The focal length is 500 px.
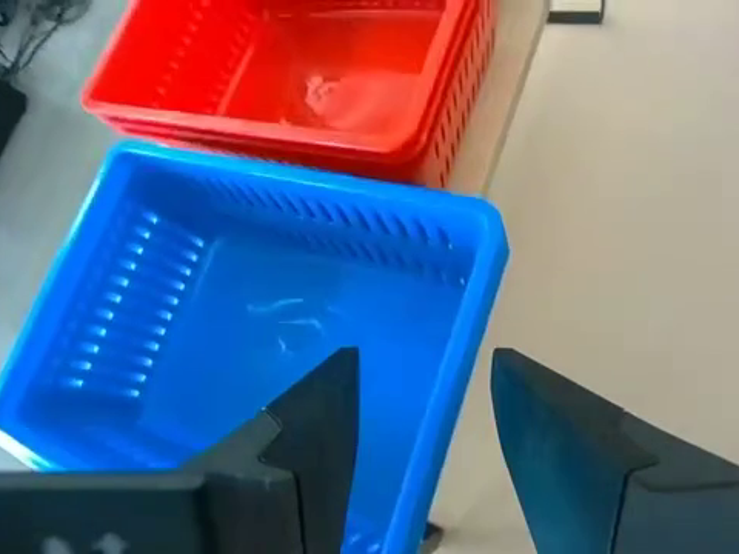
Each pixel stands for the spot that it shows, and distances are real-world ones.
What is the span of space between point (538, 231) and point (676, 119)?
118 millimetres

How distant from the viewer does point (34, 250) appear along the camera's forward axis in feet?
6.711

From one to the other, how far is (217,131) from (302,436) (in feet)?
0.499

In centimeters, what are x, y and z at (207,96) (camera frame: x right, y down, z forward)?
(-8.5, -9.4, 26.2)

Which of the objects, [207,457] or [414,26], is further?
[414,26]

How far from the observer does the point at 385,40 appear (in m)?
0.254

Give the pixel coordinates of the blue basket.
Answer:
[254, 322]

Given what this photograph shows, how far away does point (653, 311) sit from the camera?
0.988 feet

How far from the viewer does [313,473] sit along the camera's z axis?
0.064m

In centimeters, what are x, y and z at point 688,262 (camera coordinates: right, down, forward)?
(19.8, -0.9, 30.2)

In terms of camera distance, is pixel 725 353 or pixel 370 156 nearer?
pixel 370 156

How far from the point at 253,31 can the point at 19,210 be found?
2387 mm

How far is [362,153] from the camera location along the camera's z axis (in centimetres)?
16.2

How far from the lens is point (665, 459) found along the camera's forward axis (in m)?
0.059

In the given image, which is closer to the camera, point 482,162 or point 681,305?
point 482,162

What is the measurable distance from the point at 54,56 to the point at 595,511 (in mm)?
3071

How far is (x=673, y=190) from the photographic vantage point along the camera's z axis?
12.52 inches

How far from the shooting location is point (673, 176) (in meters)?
0.321
